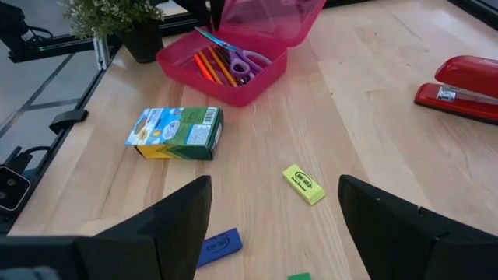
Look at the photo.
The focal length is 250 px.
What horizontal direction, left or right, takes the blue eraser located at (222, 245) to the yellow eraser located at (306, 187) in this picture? Right
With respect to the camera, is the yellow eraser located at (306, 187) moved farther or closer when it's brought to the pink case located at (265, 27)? Farther
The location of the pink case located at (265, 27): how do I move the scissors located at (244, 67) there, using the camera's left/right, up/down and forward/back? 4 centimeters right, then 8 centimeters up, then 4 centimeters forward
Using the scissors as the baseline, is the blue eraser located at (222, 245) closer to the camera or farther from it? Closer
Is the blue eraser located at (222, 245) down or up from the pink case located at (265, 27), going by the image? Down
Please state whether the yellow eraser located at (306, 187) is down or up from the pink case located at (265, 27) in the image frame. Down
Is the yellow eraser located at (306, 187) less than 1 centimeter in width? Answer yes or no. No
